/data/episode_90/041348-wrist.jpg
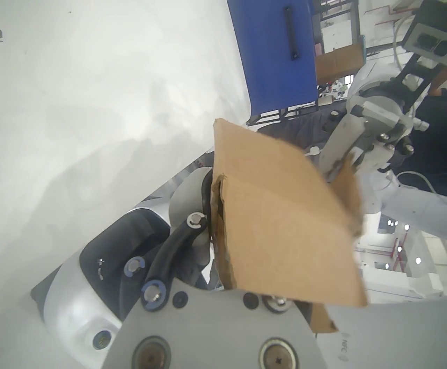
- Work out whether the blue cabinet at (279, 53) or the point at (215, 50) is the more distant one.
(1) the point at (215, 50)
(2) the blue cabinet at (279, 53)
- (2)
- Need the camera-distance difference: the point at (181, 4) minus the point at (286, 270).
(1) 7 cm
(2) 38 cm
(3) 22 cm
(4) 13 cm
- (3)
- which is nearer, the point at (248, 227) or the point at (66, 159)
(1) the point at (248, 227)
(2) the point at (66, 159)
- (1)
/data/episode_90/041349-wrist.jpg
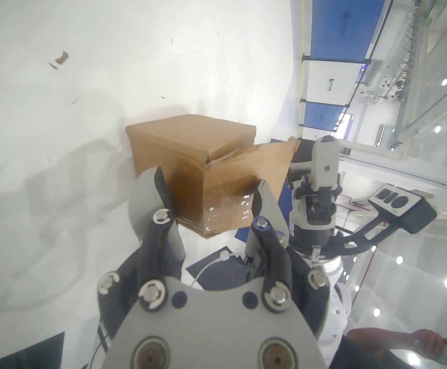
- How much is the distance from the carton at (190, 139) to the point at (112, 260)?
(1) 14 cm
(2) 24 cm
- (1)
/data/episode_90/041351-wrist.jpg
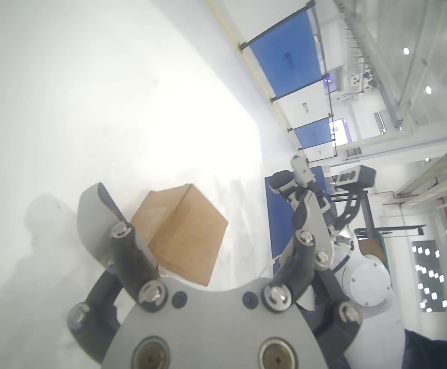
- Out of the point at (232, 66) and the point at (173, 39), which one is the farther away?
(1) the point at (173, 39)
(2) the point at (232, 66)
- (2)
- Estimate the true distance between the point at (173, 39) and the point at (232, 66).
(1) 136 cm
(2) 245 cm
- (2)
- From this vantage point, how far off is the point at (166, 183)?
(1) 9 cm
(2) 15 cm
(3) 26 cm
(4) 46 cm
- (3)
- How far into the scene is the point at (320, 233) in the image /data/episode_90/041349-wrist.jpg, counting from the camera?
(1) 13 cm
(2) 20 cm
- (2)
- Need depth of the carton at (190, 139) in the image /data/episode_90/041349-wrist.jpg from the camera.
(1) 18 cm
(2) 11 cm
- (2)
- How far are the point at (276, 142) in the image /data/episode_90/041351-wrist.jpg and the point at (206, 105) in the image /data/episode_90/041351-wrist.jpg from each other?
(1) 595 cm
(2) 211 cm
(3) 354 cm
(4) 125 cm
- (3)
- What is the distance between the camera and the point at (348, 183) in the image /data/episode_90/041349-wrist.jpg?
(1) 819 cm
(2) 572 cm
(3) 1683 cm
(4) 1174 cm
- (2)
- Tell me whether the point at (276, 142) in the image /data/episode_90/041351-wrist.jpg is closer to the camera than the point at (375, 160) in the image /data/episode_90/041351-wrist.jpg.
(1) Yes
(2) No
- (1)
